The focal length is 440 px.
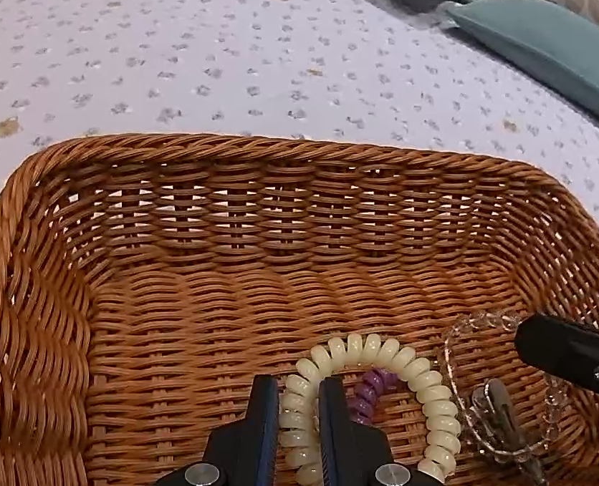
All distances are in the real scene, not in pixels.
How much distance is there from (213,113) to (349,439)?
268 millimetres

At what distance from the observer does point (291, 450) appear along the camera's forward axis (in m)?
0.117

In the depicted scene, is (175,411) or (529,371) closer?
(175,411)

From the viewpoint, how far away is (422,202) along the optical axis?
220mm

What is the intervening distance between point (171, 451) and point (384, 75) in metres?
0.436

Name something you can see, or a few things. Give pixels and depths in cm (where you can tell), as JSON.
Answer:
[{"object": "brown wicker basket", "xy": [196, 242], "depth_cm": 19.8}, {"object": "small metal clip", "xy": [509, 428], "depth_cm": 16.4}, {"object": "clear beaded bracelet", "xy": [476, 327]}, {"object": "cream spiral bracelet", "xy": [425, 378]}, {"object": "bedspread", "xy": [167, 34], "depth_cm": 39.3}, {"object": "purple spiral bracelet", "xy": [369, 393]}]

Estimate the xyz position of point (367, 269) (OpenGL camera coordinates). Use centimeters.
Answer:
(3.5, -1.3, -22.4)

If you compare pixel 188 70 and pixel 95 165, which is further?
pixel 188 70

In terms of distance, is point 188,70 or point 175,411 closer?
point 175,411

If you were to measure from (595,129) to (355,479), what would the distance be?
2.056ft

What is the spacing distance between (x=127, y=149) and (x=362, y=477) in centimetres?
15.2

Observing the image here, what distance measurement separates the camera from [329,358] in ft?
0.426

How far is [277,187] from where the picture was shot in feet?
0.649

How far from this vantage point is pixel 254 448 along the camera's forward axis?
0.085 metres

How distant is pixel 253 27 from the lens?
18.22 inches

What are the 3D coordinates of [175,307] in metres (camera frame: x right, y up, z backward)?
(-0.053, -0.027, -0.184)

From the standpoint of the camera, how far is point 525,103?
0.493 m

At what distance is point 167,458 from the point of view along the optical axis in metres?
0.139
